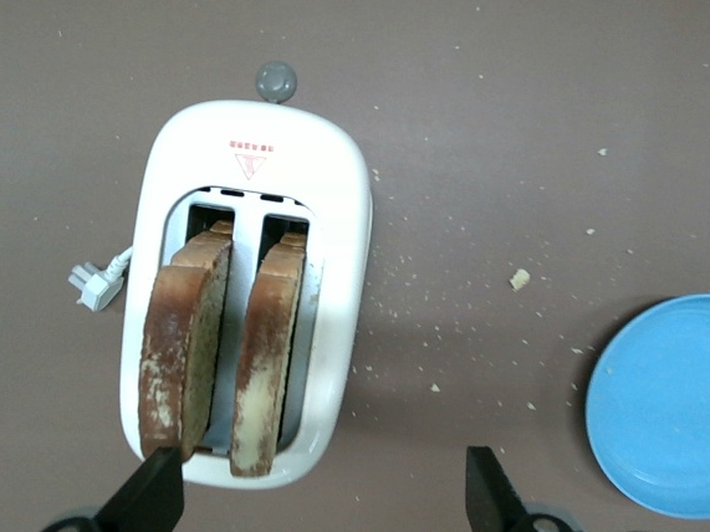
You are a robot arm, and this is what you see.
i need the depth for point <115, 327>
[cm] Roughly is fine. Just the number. 43
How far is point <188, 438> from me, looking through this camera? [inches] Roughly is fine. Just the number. 9
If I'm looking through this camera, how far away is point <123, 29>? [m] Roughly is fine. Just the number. 0.41
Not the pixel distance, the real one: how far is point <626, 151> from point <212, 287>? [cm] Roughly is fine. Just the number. 37
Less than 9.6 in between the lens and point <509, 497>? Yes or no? yes
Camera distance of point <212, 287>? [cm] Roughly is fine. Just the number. 23
